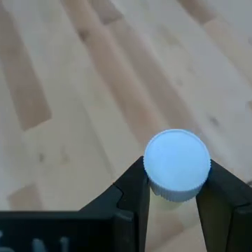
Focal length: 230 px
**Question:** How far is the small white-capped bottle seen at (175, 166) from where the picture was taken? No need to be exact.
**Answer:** Approximately 8 centimeters.

